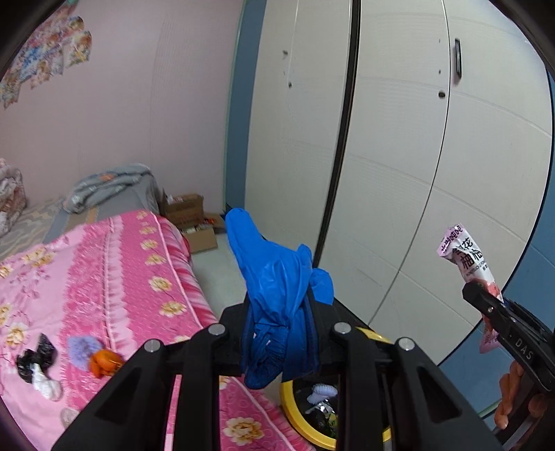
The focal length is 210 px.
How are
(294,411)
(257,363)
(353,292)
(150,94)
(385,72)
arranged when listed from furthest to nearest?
(150,94), (353,292), (385,72), (294,411), (257,363)

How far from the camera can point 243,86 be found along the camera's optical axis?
3.973 feet

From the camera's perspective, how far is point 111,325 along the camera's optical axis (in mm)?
280

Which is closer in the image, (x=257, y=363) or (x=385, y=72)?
(x=257, y=363)

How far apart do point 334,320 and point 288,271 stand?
1.47 inches

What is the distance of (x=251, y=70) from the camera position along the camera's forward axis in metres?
1.08

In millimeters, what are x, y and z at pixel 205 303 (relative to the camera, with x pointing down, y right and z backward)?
(151, -162, -447)

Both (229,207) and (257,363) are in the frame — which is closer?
(257,363)

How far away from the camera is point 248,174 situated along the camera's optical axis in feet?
4.58

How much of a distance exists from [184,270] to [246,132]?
111.9cm

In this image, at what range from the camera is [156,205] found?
1.09 meters

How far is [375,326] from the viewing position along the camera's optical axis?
0.78 m

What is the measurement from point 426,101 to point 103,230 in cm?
112.6

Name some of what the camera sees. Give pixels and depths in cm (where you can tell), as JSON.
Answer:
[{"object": "crumpled blue nitrile glove", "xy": [278, 298], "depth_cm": 10.0}, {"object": "orange wad", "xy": [104, 361]}]

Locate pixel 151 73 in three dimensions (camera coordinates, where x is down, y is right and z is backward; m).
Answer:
(-1.149, -0.892, -0.970)

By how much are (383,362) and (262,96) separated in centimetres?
134.6

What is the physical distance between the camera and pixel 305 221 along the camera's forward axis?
102.8 cm

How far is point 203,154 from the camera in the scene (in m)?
1.54
